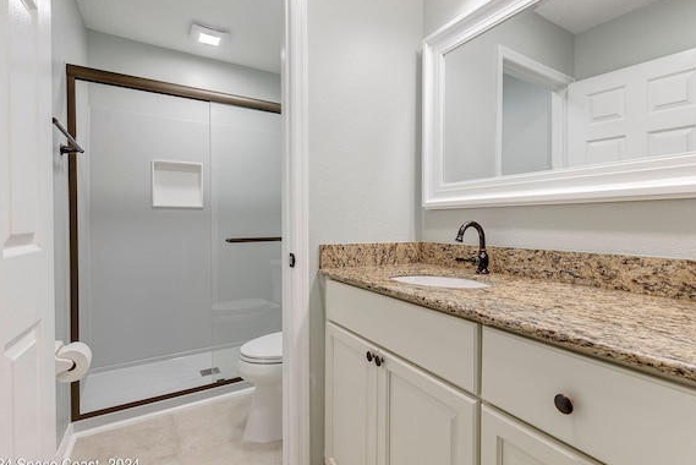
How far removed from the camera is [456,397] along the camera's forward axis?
82cm

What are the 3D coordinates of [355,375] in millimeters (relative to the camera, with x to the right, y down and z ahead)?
(27, 488, 1219)

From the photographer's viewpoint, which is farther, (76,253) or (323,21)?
(76,253)

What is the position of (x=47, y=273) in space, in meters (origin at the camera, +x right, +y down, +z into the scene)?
(-0.85, 0.12, 1.03)

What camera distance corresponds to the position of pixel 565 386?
609 mm

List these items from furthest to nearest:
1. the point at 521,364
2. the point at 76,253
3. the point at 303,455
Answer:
the point at 76,253, the point at 303,455, the point at 521,364

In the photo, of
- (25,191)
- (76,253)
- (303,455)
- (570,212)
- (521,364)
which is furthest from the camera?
(76,253)

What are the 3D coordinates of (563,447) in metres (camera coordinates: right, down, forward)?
(0.38, 0.38, 0.62)

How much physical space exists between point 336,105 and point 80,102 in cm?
171

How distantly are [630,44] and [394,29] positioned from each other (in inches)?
37.6

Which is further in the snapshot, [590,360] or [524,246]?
[524,246]

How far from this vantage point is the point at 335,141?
1.47 metres

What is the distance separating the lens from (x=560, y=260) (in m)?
1.14

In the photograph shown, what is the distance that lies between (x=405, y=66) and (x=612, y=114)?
915 mm

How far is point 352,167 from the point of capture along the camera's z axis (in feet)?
4.98

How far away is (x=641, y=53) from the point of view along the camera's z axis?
98cm

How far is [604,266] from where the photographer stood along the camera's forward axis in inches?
40.3

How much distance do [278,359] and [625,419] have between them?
1496 mm

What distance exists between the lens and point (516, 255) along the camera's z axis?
128 centimetres

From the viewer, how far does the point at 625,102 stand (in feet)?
3.30

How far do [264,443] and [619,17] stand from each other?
2.19 metres

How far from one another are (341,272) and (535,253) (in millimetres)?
705

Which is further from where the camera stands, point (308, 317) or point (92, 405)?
point (92, 405)
